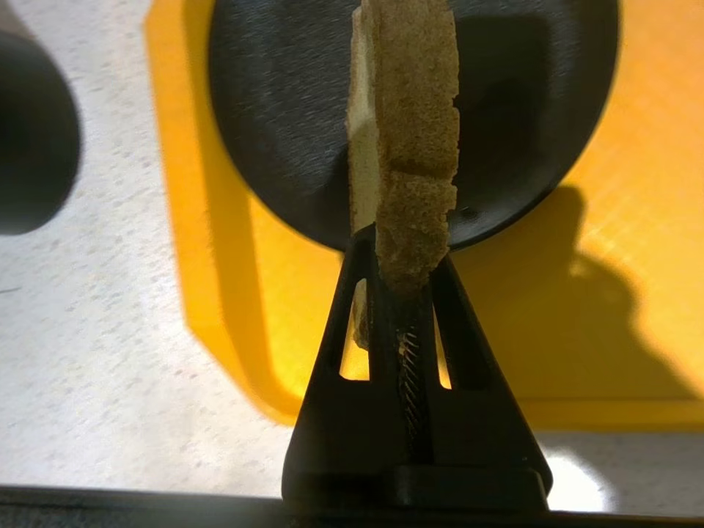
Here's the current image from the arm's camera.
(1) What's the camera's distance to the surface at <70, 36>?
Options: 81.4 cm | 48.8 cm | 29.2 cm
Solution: 29.2 cm
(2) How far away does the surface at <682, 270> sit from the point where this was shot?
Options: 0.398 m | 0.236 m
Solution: 0.236 m
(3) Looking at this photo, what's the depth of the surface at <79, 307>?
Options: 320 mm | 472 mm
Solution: 320 mm
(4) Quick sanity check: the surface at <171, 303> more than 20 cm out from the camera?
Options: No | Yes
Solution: Yes
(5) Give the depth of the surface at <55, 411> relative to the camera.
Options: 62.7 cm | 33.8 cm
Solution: 33.8 cm
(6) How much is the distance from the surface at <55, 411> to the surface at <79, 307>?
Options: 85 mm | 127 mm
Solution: 85 mm
